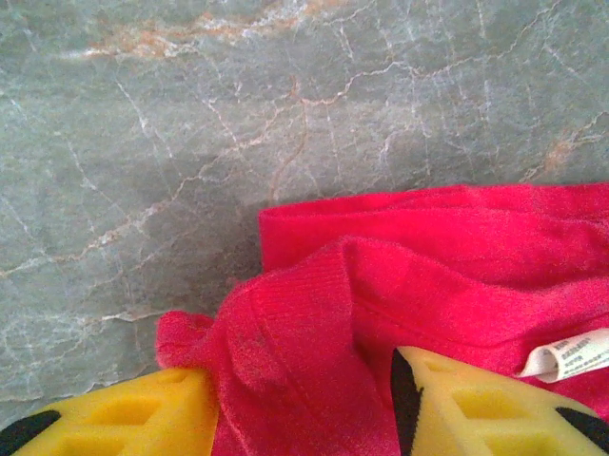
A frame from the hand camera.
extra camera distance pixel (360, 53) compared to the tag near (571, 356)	0.027 meters
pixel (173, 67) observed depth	0.114 meters
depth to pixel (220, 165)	0.121 meters
